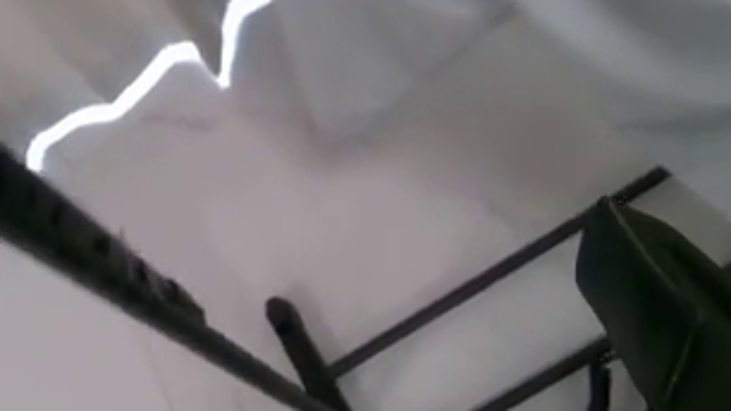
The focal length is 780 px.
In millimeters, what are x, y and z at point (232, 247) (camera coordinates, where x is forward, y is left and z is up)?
(1163, 202, -65)

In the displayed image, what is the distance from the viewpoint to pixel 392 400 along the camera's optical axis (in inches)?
40.19

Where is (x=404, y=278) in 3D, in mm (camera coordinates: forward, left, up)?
(1090, -50, -102)

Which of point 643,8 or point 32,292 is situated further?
point 32,292

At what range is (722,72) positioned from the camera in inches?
21.26

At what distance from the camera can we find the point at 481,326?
1.04 metres

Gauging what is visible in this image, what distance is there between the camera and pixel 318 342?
1076 millimetres

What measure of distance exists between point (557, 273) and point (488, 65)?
13.08 inches

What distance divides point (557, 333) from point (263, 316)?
39.2 cm

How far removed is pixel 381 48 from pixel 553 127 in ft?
1.86

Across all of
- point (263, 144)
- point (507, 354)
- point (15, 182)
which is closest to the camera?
point (15, 182)

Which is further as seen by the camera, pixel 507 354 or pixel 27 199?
pixel 507 354

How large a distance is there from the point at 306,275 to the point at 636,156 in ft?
1.51

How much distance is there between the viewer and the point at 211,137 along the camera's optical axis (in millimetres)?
1250

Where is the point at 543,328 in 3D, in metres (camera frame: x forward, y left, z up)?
(1.022, -0.218, -0.157)

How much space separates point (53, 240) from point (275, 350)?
70.9 centimetres

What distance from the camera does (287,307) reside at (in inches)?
42.49

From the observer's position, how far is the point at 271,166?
3.955ft

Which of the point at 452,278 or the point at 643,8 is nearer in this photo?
the point at 643,8

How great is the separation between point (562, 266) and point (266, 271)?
15.86 inches

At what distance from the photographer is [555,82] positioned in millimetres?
1160

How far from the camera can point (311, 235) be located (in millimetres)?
1144

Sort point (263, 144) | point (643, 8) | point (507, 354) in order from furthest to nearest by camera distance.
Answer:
point (263, 144), point (507, 354), point (643, 8)
